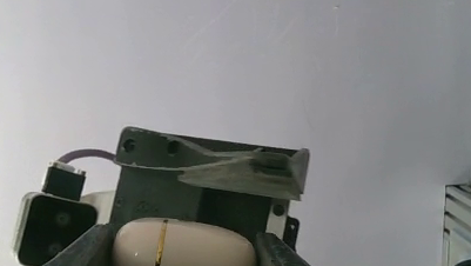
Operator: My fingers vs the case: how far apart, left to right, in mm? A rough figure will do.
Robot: 6 mm to the right
